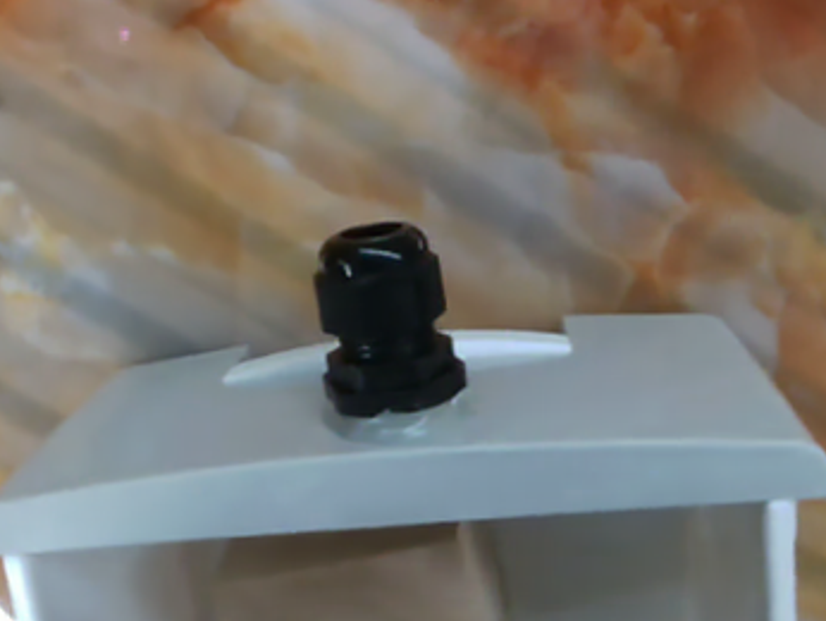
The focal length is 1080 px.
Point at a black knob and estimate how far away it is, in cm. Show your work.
Position in the image: (397, 371)
Edge pixels: (377, 226), (398, 411)
Span in pixels = √((398 - 377)² + (411 - 226)²) = 186 px
Real span ≈ 3.6 cm
Distance = focal length × real span / span in pixels = 1080 × 3.6 / 186 = 20.9 cm
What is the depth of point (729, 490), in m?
0.199
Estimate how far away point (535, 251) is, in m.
0.282
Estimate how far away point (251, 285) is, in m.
0.293
